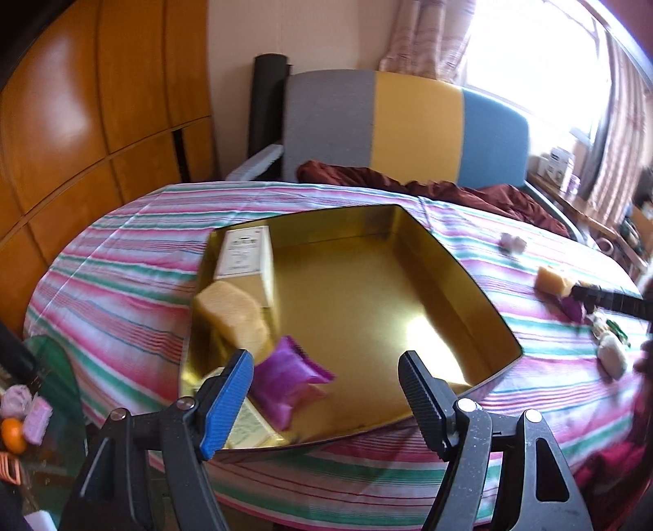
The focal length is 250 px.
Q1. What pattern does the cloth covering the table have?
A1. Multicoloured stripes

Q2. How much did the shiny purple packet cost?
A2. I can't tell the price of the purple packet from a photo.

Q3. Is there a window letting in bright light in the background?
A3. Yes, at the upper right.

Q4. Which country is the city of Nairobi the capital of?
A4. Nairobi is the capital of Kenya.

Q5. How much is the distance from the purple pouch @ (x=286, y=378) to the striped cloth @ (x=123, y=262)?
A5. 391 mm.

